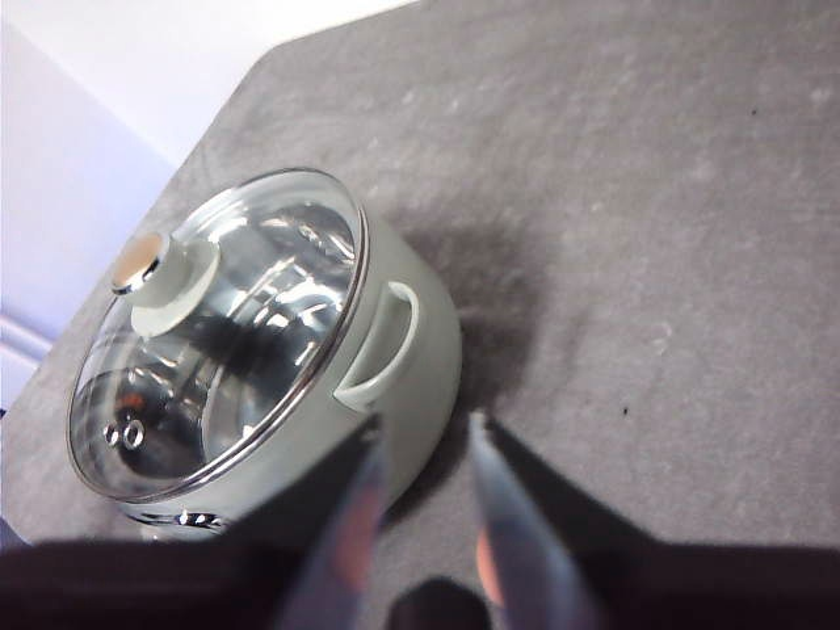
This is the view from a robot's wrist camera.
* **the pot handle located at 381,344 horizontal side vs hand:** Left
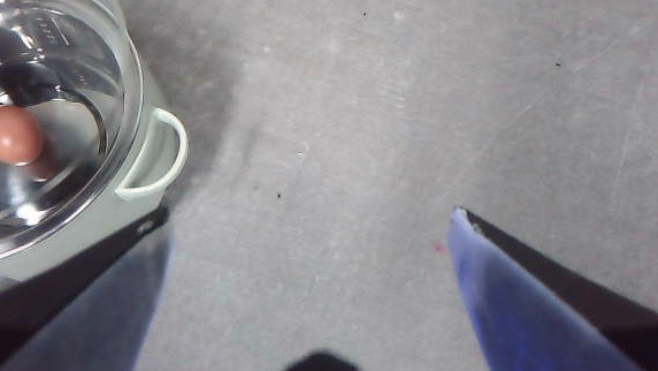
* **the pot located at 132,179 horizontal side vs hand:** Left
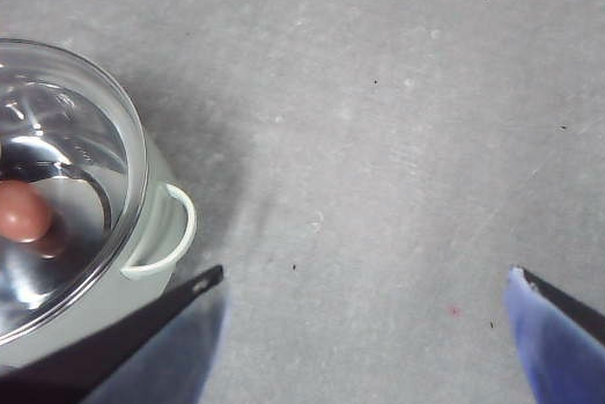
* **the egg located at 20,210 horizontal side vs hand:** Left
